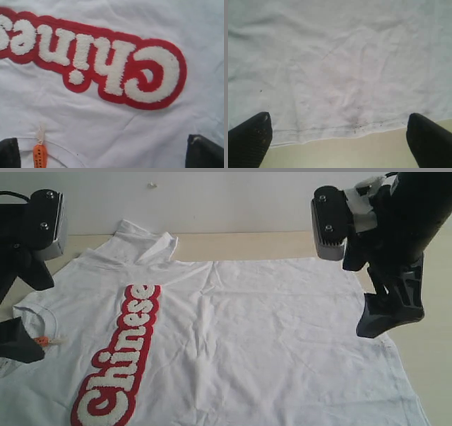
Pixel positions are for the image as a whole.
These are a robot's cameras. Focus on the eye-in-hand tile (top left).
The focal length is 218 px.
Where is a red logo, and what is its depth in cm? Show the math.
Pixel: (78, 53)
Edge pixels: (65, 86), (78, 23)
Apparent size = sqrt((78 - 65)**2 + (86 - 23)**2) = 64 px
Real size ~ 8.1 cm
Depth = focal length * real size / apparent size = 218 * 8.1 / 64 = 27.6 cm
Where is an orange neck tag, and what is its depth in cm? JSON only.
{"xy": [39, 160], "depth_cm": 29.7}
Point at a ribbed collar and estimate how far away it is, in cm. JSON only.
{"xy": [72, 161], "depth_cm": 30.1}
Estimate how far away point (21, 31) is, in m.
0.29
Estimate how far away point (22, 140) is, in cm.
31.0
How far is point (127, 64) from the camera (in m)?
0.27
